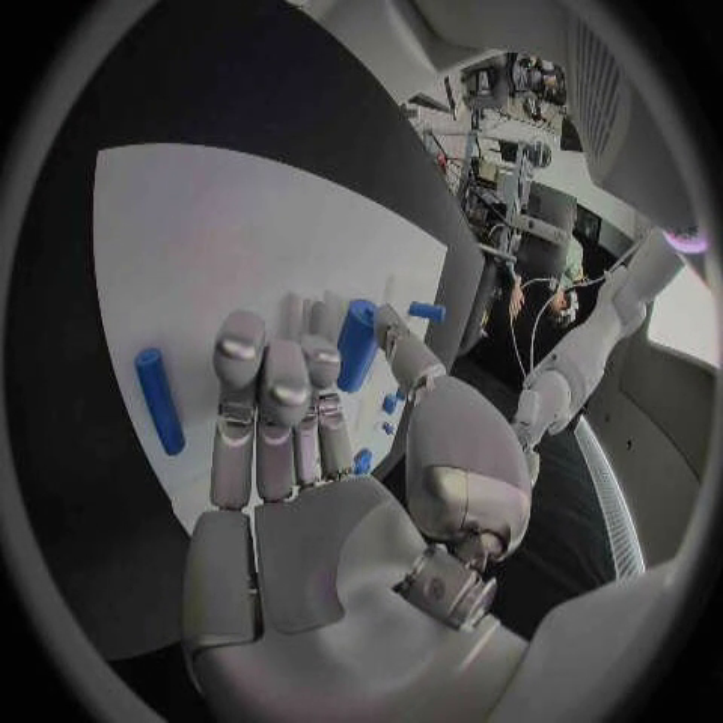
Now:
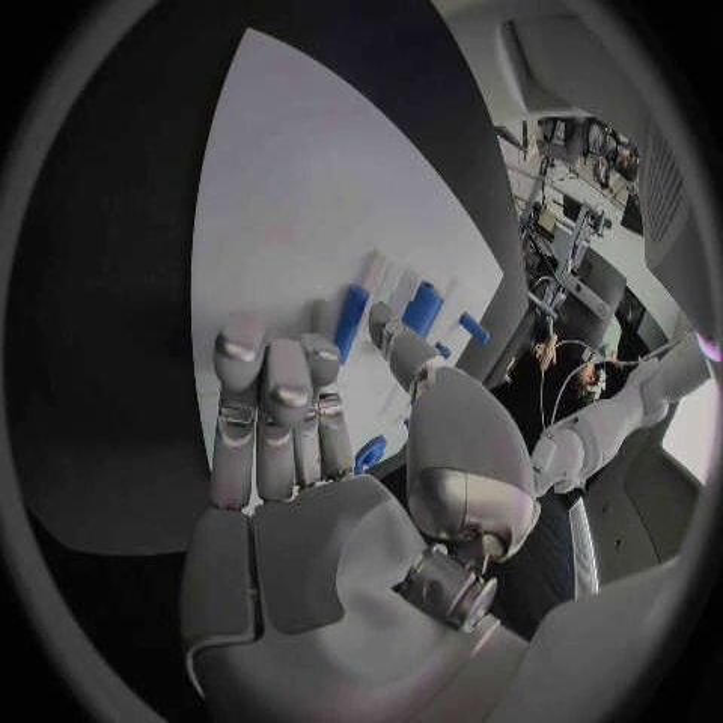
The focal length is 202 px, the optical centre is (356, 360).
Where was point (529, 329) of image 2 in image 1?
[492, 279]
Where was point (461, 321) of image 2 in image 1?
[411, 312]
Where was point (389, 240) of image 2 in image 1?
[305, 278]
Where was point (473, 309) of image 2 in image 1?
[422, 295]
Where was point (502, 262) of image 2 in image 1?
[442, 237]
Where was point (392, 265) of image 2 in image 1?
[317, 300]
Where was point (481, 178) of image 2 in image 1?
[395, 168]
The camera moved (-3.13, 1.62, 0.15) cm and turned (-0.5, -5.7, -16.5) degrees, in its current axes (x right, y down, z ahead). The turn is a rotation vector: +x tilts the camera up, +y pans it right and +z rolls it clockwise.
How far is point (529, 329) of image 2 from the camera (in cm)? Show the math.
Match in image 1: (492, 279)
Lens distortion: too large to triangulate
Depth ≈ 120.1 cm
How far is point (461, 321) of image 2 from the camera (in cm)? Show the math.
Match in image 1: (411, 312)
Lens distortion: too large to triangulate
Depth ≈ 24.7 cm
